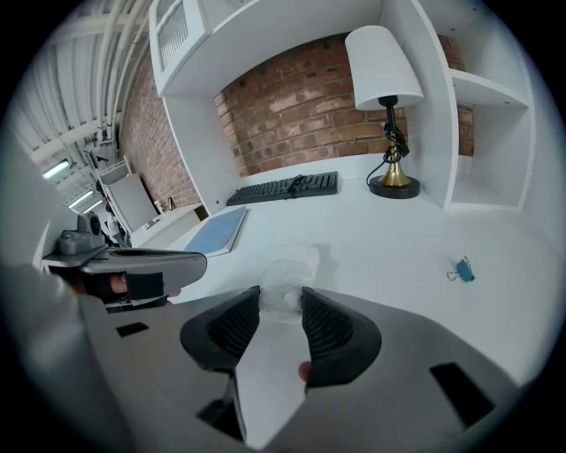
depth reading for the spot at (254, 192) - 49.8 cm
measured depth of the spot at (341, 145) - 43.3 cm
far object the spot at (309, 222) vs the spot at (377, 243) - the spot at (309, 222)
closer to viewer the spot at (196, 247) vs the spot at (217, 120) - the spot at (196, 247)
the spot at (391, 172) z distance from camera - 25.7 cm
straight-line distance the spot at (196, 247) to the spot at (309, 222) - 26.1 cm
